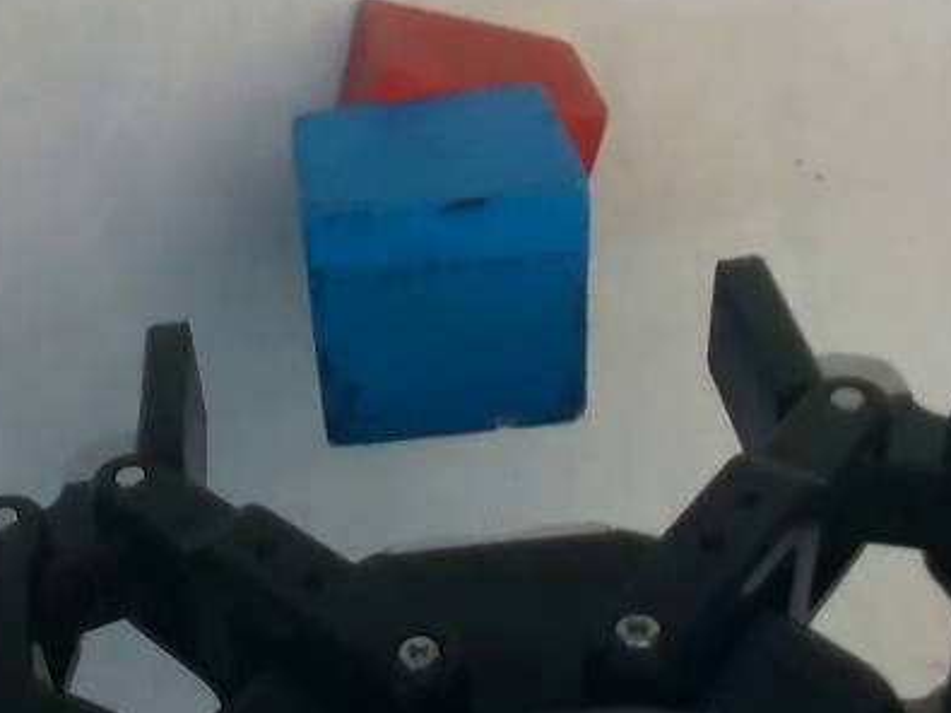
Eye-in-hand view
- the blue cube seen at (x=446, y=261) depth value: 248 mm
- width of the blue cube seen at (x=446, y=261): 47 mm
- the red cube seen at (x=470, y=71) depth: 295 mm
